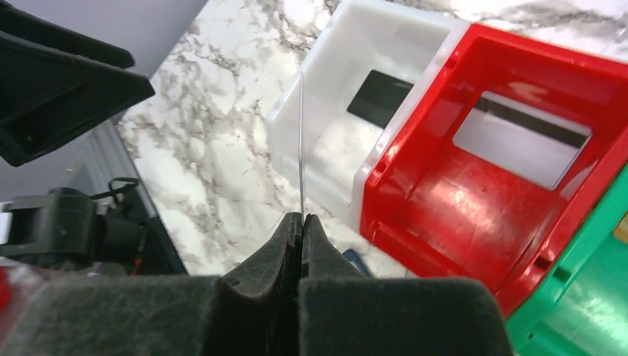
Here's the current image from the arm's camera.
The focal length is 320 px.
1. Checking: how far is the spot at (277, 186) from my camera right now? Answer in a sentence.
From the viewpoint of this photo, the spot at (277, 186) is 37.5 centimeters away.
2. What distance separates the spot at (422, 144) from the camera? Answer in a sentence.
In camera coordinates, the spot at (422, 144) has a depth of 25.3 centimeters.
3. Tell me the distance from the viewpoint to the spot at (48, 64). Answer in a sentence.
The z-distance from the camera to the spot at (48, 64) is 17.1 centimeters.
